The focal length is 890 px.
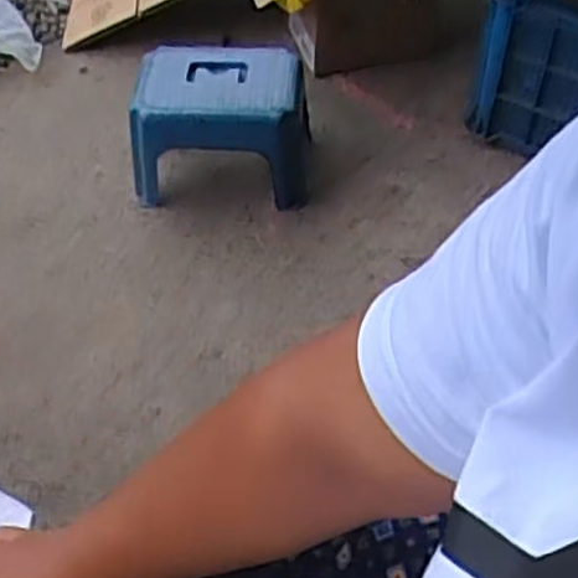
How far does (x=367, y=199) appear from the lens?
4.968ft

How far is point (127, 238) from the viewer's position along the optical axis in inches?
57.40

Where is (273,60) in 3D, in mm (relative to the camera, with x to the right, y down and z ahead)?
(-26, -356, 1403)

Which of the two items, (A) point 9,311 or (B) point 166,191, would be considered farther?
(B) point 166,191

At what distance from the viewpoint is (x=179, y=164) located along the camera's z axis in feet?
4.755

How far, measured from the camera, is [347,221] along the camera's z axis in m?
1.477

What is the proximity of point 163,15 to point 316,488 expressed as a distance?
1432 millimetres

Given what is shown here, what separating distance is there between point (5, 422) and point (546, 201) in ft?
3.573

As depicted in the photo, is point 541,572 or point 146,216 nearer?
point 541,572

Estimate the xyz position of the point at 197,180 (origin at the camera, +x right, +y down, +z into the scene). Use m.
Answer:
(-0.153, -0.181, 1.488)

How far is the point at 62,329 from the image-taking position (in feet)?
4.429

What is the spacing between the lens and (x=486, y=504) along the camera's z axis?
26.0 cm

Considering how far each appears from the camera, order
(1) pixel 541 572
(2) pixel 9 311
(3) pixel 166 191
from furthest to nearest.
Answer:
(3) pixel 166 191 → (2) pixel 9 311 → (1) pixel 541 572

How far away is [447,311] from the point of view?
31.5 cm

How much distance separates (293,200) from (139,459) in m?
0.565

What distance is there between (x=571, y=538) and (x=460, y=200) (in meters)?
1.293

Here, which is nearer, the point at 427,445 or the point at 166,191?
the point at 427,445

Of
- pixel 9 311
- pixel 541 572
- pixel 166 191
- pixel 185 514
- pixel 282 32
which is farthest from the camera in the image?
pixel 282 32

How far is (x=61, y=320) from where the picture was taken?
1.357m

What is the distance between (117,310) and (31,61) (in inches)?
25.77

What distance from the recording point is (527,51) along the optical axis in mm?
1408

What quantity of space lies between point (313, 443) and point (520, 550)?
14.6cm

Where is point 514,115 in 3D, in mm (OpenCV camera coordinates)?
(371, -286, 1520)
